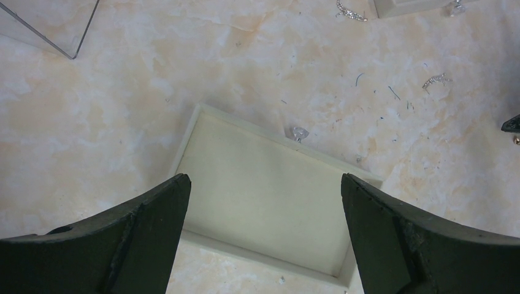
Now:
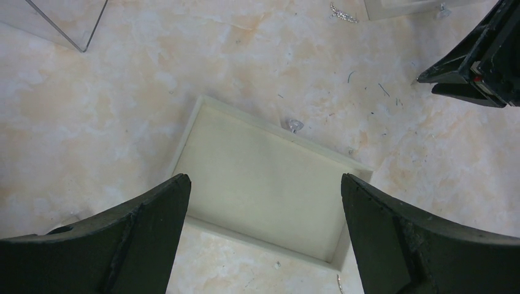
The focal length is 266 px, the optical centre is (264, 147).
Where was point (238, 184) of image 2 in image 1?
[239, 196]
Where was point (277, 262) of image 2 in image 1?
[281, 277]
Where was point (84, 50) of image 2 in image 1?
[74, 57]
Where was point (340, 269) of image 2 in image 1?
[347, 286]
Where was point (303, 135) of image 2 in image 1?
[308, 143]
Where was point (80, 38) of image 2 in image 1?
[69, 44]
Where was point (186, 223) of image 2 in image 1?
[185, 239]
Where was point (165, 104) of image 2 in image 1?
[162, 112]
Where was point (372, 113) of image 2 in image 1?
[381, 117]
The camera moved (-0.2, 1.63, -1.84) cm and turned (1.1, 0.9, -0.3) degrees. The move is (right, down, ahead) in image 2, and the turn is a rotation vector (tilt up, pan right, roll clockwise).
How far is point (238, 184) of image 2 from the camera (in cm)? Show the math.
In image 1: (239, 196)
Lens distortion: small
With the camera's turn undone = (239, 196) rotated by (-1.1, -0.9, 0.3) degrees = (234, 201)
Disparity in y = 201 - 184 = 17 px
Pixels from centre = 201 - 147 = 54 px
Depth = (focal length × move down - pixels from centre × move ahead) / disparity = (266 × 1.63 - 54 × (-1.84)) / 17 = (433.58 - (-99.36)) / 17 = 532.94 / 17 = 31.3 cm
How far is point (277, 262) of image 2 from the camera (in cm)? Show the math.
In image 1: (281, 277)
Lens distortion: small
With the camera's turn undone = (281, 277) rotated by (-1.1, -0.9, 0.3) degrees = (276, 283)
Disparity in y = 283 - 262 = 21 px
Pixels from centre = 283 - 147 = 136 px
Depth = (focal length × move down - pixels from centre × move ahead) / disparity = (266 × 1.63 - 136 × (-1.84)) / 21 = (433.58 - (-250.24)) / 21 = 683.82 / 21 = 32.6 cm
